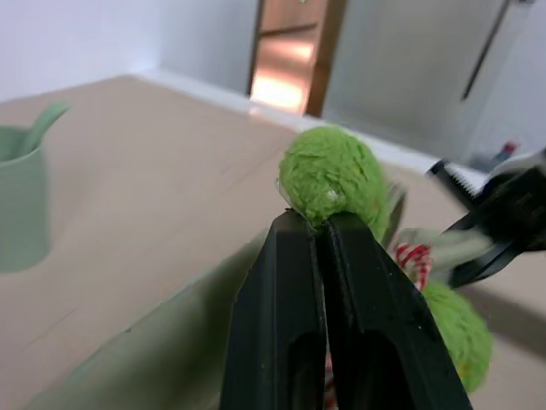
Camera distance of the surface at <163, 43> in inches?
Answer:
33.0 inches
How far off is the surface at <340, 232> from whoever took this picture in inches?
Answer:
3.1 inches
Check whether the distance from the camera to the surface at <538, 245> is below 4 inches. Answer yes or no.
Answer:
no
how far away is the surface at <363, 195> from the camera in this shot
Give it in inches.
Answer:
3.7 inches
